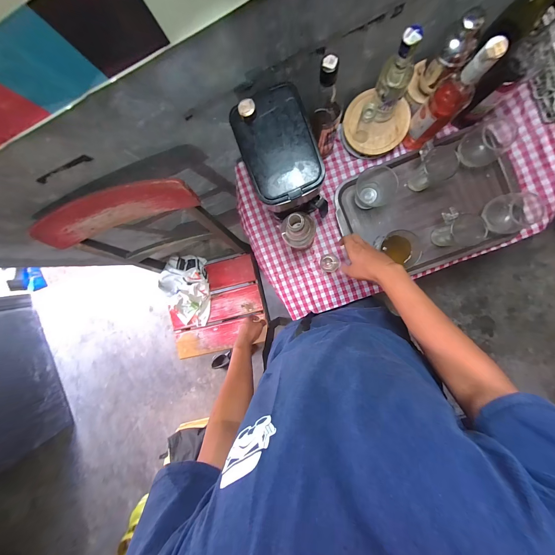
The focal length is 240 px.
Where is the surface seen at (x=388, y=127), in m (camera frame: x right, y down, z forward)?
(0.272, -0.368, 0.590)

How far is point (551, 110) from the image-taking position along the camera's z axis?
52.7 centimetres

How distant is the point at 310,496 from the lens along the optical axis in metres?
0.182

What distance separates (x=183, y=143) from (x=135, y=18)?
0.241 metres

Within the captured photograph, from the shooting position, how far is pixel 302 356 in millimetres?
379

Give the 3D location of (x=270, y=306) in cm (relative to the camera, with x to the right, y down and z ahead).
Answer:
(-4.0, 15.6, 129.1)

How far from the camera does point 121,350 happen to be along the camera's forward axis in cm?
153.2

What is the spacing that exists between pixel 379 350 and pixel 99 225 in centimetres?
71.0

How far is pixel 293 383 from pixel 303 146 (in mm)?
391

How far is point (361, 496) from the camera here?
0.177 metres

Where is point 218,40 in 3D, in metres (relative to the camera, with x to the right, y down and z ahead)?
(-0.087, -0.348, 0.353)

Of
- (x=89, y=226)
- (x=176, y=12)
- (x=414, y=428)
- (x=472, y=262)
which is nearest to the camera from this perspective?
(x=414, y=428)

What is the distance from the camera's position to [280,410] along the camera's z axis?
0.935 ft

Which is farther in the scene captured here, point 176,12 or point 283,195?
point 283,195

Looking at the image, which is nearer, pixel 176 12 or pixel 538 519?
pixel 538 519

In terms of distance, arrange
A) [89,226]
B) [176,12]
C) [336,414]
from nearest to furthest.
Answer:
[336,414] < [176,12] < [89,226]

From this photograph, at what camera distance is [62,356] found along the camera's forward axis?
1543 millimetres

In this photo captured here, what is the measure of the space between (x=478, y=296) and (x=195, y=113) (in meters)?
1.497

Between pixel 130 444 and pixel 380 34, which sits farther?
pixel 130 444

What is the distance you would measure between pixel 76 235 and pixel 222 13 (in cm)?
60.3

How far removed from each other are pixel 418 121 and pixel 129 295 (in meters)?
1.685

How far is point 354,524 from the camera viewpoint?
0.533 feet

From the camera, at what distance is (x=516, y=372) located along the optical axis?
4.012 ft
